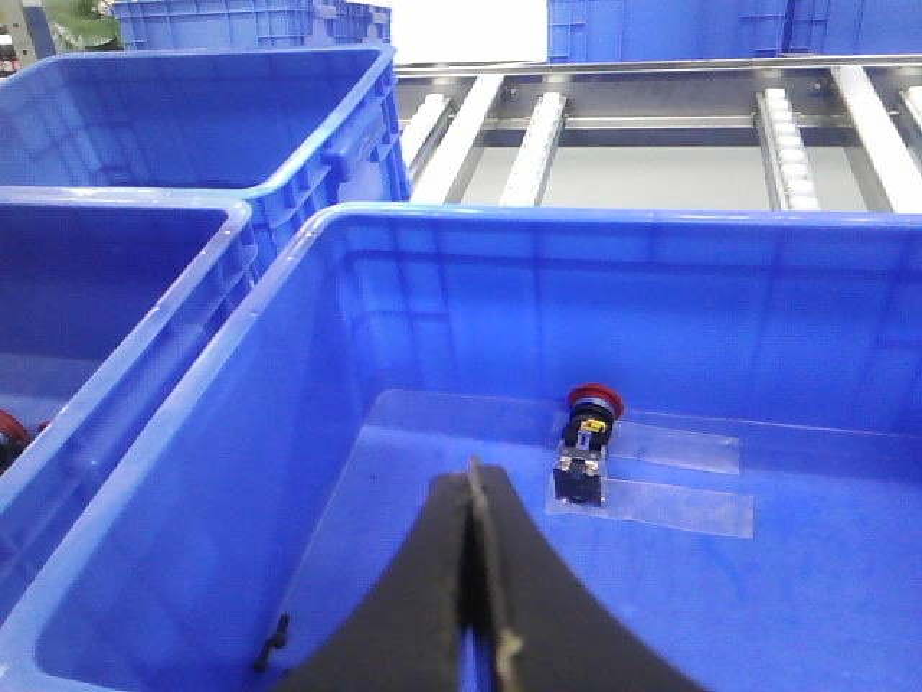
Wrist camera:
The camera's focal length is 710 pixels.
Query: Determine whether the blue bin seen at (x=418, y=339) is within 20 centimetres of the end-effector fingertips.
A. No B. Yes
Result: A. No
